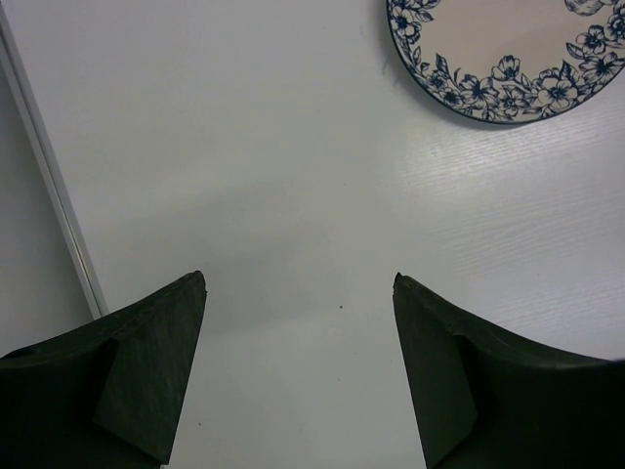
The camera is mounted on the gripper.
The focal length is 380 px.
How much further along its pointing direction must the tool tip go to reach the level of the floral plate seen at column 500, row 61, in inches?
10 in in the pointing direction.
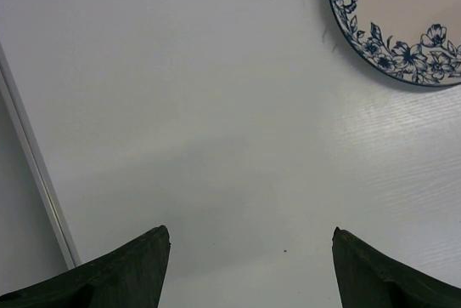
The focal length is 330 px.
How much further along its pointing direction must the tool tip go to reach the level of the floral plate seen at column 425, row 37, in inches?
10 in in the pointing direction.
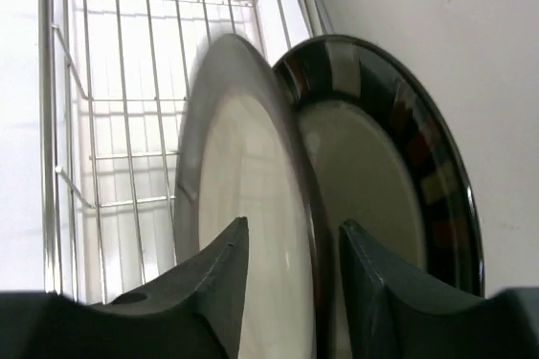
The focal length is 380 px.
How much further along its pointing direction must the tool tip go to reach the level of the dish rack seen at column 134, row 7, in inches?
12 in in the pointing direction.
